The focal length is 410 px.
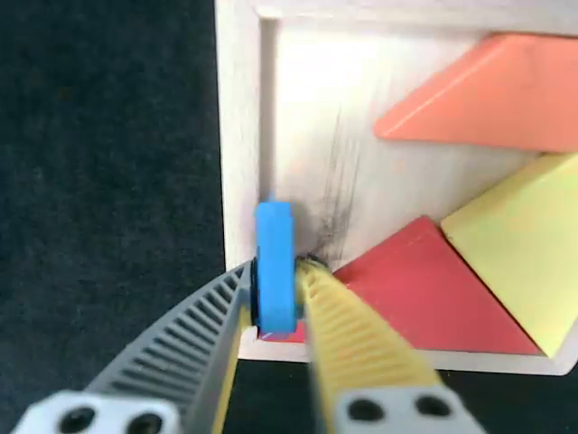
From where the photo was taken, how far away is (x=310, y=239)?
123 mm

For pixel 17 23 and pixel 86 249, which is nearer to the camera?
pixel 17 23

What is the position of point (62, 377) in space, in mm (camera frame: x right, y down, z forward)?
(-87, 67, 166)

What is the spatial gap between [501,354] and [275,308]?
0.275ft

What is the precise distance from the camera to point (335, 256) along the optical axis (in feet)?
0.412

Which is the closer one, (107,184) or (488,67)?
(488,67)

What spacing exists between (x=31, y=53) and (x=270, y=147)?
6.4 cm

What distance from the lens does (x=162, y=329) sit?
0.093 m

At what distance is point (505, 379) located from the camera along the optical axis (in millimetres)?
149

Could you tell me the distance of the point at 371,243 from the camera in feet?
0.401

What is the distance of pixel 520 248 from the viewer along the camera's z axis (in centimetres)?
11.5

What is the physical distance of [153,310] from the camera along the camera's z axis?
144 millimetres

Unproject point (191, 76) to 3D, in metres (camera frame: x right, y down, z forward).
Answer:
(-0.022, -0.034, 0.102)

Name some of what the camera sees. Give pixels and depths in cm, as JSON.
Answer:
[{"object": "square wooden tray", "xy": [237, 136], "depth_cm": 10.4}, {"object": "yellow triangle", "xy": [515, 252], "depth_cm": 11.6}, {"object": "red triangle", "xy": [424, 299], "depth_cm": 12.8}]

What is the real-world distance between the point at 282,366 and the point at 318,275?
56 mm

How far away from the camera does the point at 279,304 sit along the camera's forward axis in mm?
110

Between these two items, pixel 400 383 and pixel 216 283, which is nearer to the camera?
pixel 400 383

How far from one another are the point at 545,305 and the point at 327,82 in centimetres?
9.5
